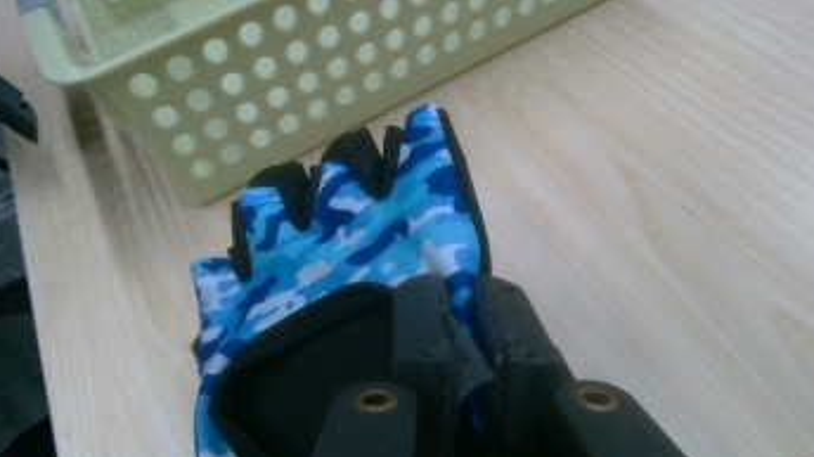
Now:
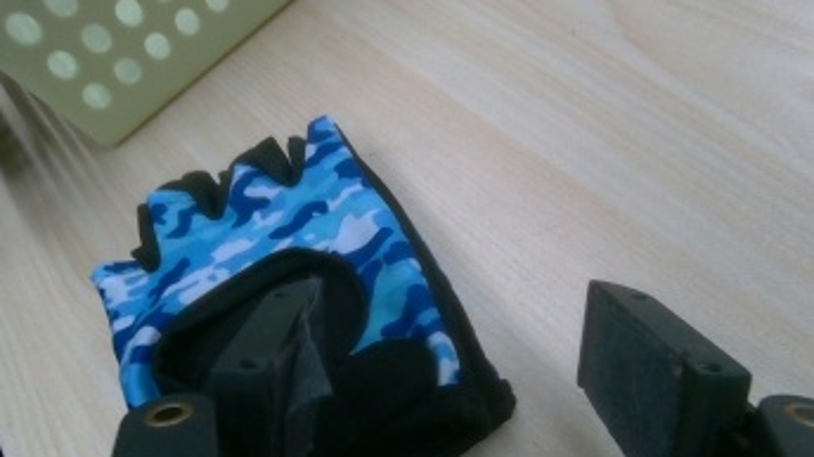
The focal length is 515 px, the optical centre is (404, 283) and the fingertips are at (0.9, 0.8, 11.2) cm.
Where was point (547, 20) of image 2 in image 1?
[583, 195]
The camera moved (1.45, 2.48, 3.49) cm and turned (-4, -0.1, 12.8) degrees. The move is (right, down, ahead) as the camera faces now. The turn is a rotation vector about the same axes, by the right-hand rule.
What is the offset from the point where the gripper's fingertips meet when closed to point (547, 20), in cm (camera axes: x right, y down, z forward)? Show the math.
Same point in image 1: (583, 195)
Lens distortion: small
Without the rotation = (583, 195) rotated by (4, 0.1, -12.8) degrees = (559, 119)
Disparity in y = 119 - 20 = 99 px
Pixels from centre = 119 - 283 = -164 px
Depth = (focal length * move down - pixels from centre * move ahead) / disparity = (515 * 2.48 - (-164) * 3.49) / 99 = (1277.2 - (-572.36)) / 99 = 1849.56 / 99 = 18.7 cm
Right of the camera = (x - centre x) * depth / focal length = (547 - 404) * 18.7 / 515 = 5.2 cm
Down from the camera = (y - centre y) * depth / focal length = (20 - 283) * 18.7 / 515 = -9.5 cm
Offset = (right, down, depth) - fingertips = (5.2, -9.5, 18.7) - (0.9, 0.8, 11.2) = (4.3, -10.3, 7.5) cm
Between the fingers? no
